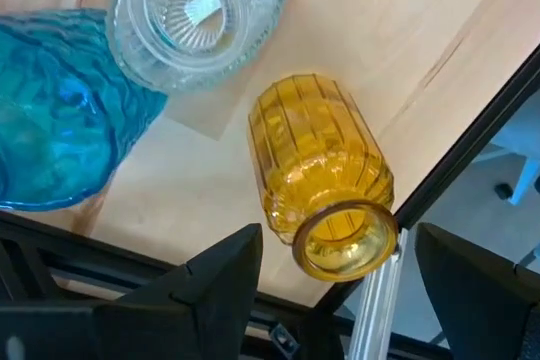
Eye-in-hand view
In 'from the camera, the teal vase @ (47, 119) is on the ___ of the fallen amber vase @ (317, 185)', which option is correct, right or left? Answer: left
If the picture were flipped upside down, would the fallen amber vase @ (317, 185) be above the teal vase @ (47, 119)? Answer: yes
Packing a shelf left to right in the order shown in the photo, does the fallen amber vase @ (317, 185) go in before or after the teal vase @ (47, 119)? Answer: after
